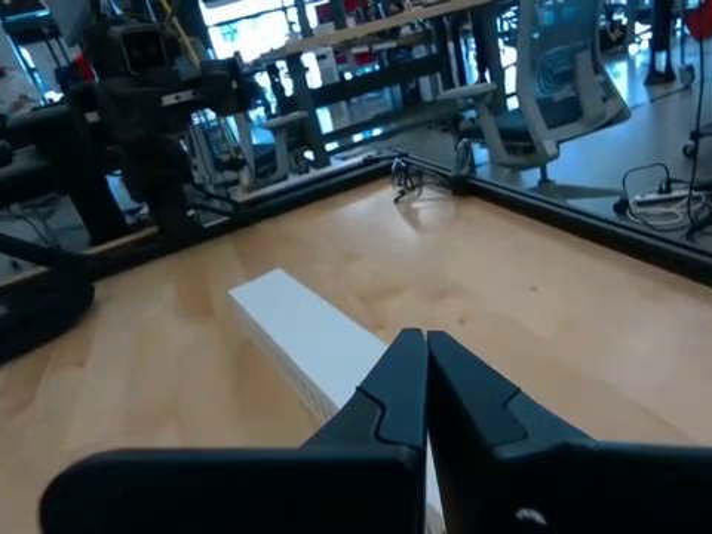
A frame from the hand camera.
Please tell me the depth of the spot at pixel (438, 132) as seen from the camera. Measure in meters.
Roughly 3.997 m.
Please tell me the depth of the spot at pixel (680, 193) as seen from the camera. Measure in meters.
Roughly 2.154 m.
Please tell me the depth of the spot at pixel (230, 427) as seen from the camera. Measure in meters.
Roughly 0.338 m.
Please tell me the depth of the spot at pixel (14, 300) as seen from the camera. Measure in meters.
Roughly 0.548 m.
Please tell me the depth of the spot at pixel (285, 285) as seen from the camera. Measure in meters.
Roughly 0.424 m.
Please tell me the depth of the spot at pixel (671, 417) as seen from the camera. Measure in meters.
Roughly 0.247 m.
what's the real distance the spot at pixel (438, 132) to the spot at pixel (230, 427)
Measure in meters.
roughly 3.933 m
